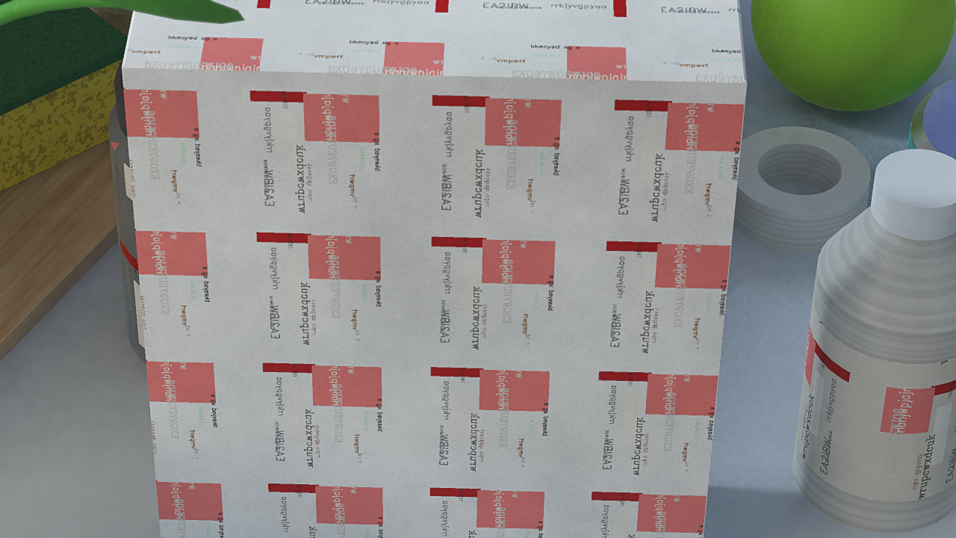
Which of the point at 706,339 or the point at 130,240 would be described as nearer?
the point at 706,339

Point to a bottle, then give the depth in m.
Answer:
[885,356], 0.873 m

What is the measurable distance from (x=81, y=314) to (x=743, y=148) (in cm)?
25.9

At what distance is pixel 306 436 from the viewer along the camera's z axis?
33.33 inches

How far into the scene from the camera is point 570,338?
2.686ft

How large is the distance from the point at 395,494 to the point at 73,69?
0.259m

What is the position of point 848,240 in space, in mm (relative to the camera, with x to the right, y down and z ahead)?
(118, -9, 879)

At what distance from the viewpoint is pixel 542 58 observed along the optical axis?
763mm

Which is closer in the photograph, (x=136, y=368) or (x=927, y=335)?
(x=927, y=335)

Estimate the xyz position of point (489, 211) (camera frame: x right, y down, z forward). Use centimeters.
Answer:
(0.3, -1.6, 78.8)

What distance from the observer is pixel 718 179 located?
77.9 cm

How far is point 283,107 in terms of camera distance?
766 mm

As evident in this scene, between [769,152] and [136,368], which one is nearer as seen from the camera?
[136,368]

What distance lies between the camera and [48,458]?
94.4 cm

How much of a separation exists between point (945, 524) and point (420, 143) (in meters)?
0.261

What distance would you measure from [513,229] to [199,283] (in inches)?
3.72

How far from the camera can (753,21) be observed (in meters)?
1.089

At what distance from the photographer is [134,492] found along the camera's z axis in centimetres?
93.2
